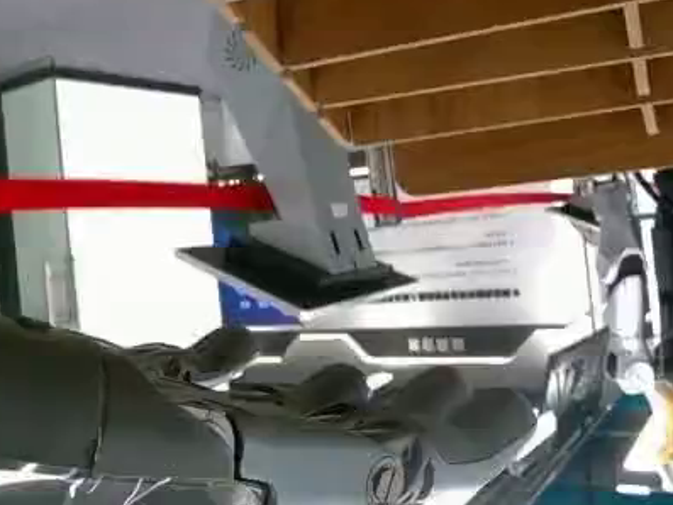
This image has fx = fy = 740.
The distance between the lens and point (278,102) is 146 cm.
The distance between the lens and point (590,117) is 26 cm.
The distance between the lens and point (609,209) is 194 cm.
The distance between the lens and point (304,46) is 22 cm.
